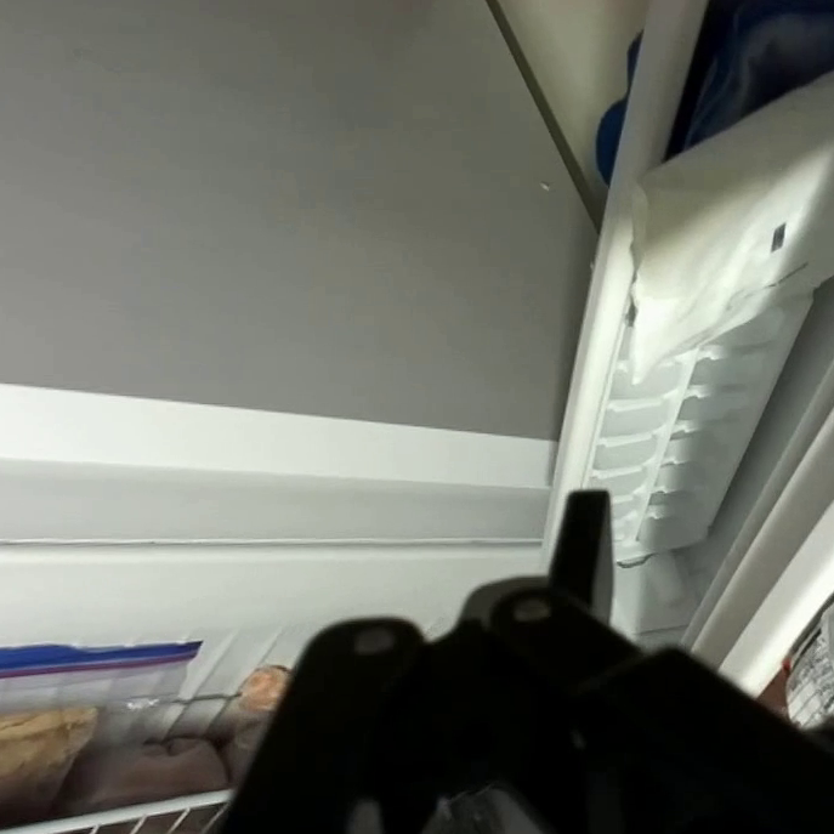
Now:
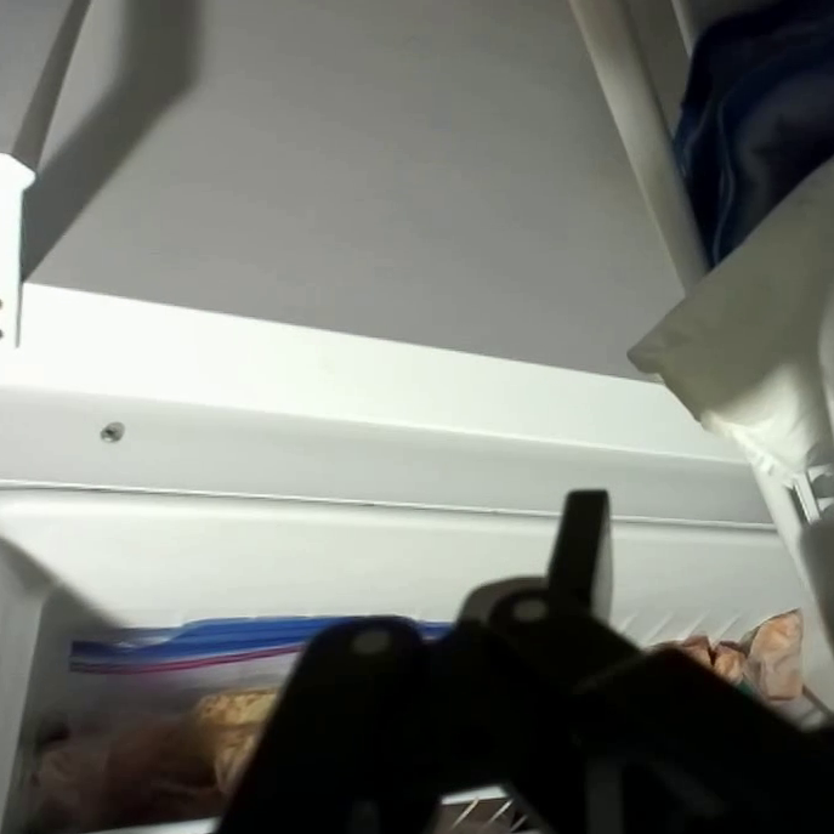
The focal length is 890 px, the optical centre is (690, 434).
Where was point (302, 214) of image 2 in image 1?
out of view
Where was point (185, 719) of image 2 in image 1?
out of view
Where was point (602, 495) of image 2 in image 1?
on the gripper
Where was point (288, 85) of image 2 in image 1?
out of view
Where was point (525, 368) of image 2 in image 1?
[175, 406]
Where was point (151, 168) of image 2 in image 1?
out of view
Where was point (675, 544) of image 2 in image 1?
[351, 561]
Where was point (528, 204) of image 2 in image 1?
[198, 235]
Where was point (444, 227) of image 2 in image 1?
[96, 262]
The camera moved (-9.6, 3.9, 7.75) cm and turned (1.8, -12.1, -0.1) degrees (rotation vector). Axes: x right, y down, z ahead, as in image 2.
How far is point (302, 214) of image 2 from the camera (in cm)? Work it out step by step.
Same point in image 1: out of view, so can't triangulate
Depth ≈ 50.5 cm
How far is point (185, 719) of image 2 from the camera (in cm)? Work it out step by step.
Same point in image 1: out of view, so can't triangulate
Depth ≈ 57.7 cm
